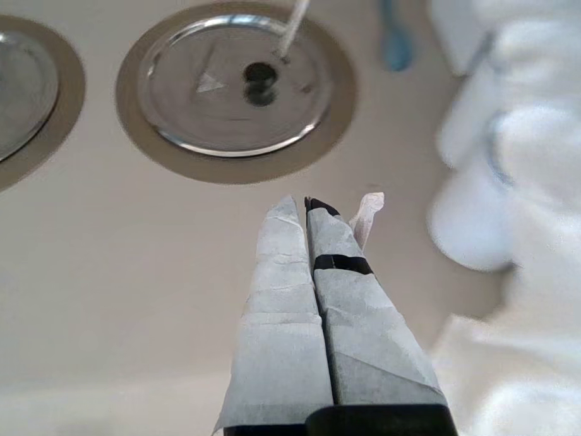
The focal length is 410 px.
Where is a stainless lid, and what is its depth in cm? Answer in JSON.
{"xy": [201, 108], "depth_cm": 50.7}
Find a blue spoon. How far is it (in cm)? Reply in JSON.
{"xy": [398, 52], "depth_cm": 53.9}
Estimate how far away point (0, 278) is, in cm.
40.8
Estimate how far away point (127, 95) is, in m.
0.518
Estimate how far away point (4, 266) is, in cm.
41.4
